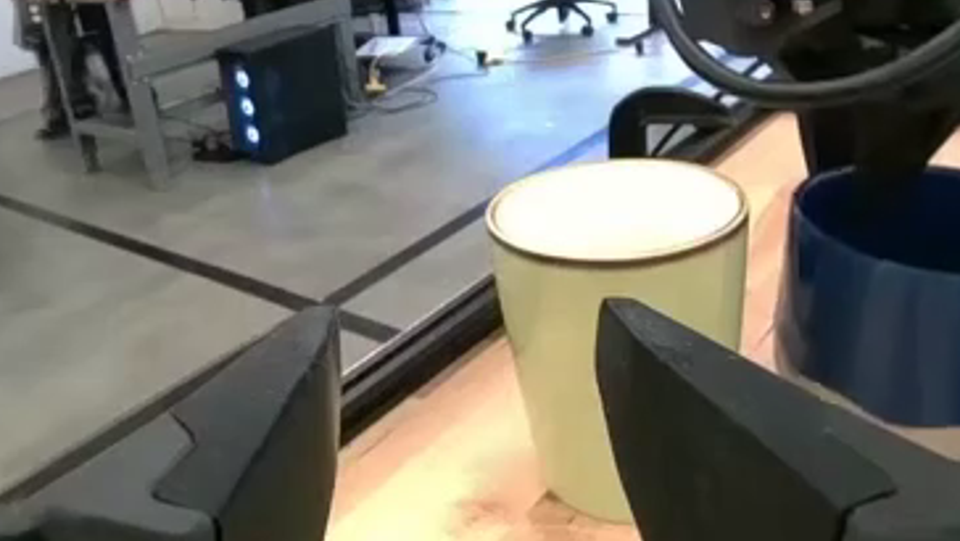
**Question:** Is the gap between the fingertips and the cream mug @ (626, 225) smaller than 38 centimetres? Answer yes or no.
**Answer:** Yes

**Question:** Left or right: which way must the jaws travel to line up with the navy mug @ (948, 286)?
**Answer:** right

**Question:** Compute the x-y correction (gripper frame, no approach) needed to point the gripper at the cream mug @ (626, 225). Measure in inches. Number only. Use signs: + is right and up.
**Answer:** [2.9, -2.3]

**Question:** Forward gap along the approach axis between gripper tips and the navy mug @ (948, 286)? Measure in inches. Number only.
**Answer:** 6.8

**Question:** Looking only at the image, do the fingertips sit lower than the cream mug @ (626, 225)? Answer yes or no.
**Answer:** Yes

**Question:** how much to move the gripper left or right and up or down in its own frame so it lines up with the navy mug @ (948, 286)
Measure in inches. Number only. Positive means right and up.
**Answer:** [7.4, -3.1]

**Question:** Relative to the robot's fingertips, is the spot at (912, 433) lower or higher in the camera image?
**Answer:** Lower

